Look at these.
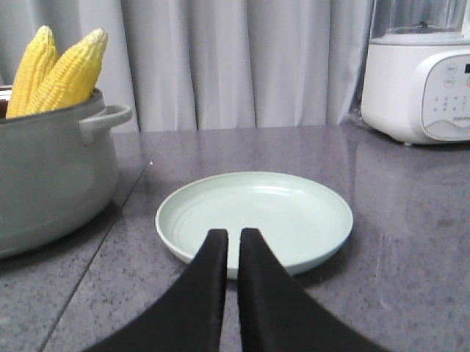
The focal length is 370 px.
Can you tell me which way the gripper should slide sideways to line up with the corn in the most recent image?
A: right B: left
B
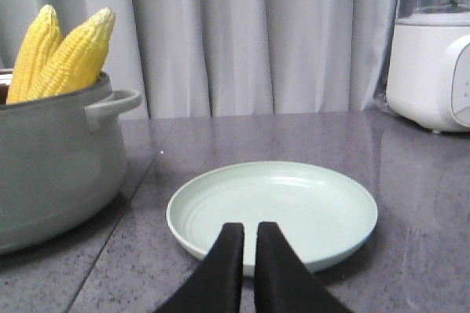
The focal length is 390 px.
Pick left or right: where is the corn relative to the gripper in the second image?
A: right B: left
B
